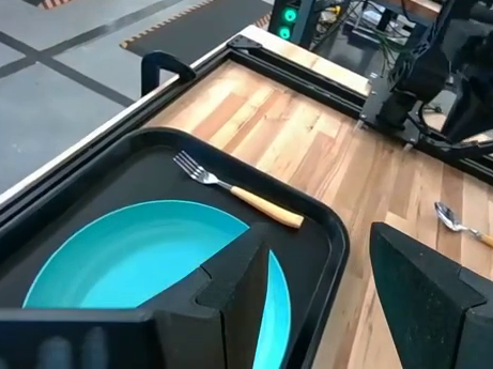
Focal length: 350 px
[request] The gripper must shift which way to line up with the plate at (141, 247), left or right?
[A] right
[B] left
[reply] B
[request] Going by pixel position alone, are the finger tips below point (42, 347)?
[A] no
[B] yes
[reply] A
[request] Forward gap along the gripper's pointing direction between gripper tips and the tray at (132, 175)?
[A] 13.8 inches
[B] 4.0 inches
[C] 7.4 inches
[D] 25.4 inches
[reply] A
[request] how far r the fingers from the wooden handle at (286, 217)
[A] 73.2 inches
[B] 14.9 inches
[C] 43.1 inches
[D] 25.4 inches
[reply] B
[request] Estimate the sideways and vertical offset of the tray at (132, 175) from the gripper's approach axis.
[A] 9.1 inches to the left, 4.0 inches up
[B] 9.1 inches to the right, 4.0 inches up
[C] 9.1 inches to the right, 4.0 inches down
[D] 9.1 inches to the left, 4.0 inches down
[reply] D
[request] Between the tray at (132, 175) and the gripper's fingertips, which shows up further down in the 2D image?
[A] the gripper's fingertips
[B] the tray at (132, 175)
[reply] A
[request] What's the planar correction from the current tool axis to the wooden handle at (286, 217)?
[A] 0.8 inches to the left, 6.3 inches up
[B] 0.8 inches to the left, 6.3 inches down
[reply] B
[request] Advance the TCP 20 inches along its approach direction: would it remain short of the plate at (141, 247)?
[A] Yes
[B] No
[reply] B
